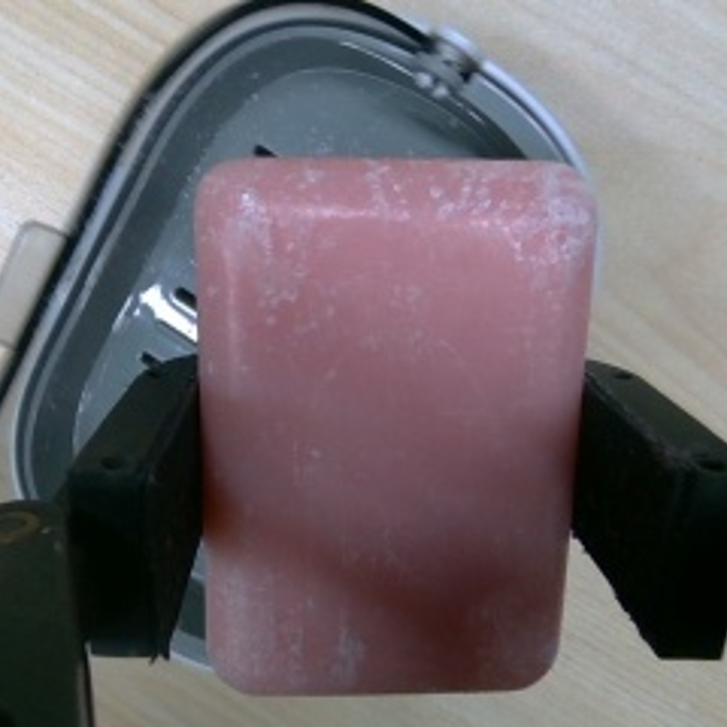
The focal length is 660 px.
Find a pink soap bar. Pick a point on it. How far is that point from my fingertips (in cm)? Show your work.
Where the fingertips would meet: pixel (378, 401), depth: about 11.2 cm
Pink soap bar: pixel (395, 271), depth: about 7.7 cm
Forward = object depth - fingertip depth = 7.7 - 11.2 = -3.5 cm
Right of the fingertips: about -0.1 cm
Down from the fingertips: about -1.7 cm
Total distance = sqrt(forward^2 + right^2 + down^2) = sqrt((-3.5)^2 + (-0.1)^2 + (-1.7)^2) = 3.9 cm
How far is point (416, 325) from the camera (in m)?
0.079
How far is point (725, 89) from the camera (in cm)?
14.8
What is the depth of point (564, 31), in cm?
14.7
